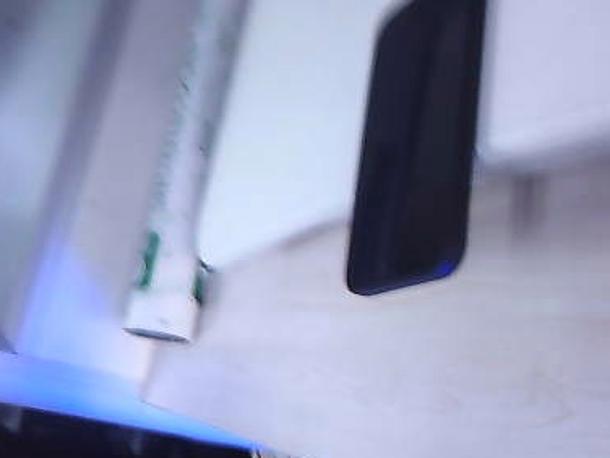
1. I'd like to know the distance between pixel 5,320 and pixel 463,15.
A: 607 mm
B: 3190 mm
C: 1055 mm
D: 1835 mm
A: 607 mm
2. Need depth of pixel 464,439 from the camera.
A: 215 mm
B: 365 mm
B: 365 mm
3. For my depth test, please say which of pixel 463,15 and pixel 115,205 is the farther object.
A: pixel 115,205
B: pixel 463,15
A: pixel 115,205
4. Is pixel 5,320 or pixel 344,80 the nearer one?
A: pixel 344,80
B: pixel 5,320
A: pixel 344,80
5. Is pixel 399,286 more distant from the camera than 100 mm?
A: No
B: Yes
B: Yes
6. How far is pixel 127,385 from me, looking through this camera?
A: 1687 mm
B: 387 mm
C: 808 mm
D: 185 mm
C: 808 mm
